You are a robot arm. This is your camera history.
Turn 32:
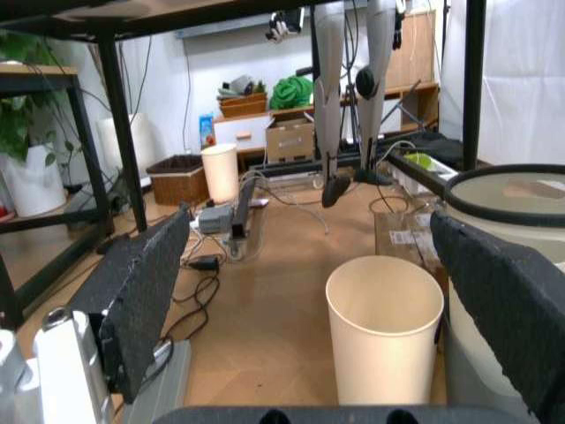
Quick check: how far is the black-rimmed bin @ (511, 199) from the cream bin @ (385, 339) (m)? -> approximately 0.29 meters
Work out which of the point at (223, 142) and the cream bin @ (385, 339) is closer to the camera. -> the cream bin @ (385, 339)
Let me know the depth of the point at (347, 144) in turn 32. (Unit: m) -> approximately 2.29 meters
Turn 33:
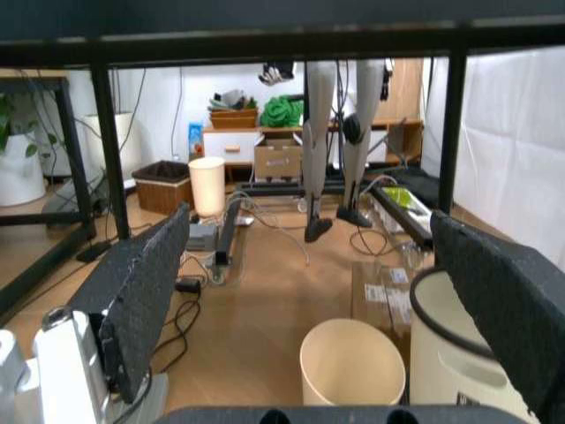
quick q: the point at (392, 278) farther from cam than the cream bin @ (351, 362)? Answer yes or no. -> yes
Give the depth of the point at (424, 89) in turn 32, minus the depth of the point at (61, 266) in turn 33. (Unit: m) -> 0.81 meters
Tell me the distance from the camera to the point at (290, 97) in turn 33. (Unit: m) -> approximately 2.35 meters
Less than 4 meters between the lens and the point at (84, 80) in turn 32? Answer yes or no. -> yes
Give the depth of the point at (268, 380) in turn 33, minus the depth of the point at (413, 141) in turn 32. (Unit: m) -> -1.27 meters
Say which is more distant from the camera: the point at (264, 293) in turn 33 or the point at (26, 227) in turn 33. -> the point at (26, 227) in turn 33
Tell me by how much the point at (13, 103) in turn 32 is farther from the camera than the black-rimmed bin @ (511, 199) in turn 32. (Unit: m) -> approximately 1.56 meters
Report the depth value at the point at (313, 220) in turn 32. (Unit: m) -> approximately 1.61 meters
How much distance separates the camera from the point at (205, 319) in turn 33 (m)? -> approximately 1.19 meters
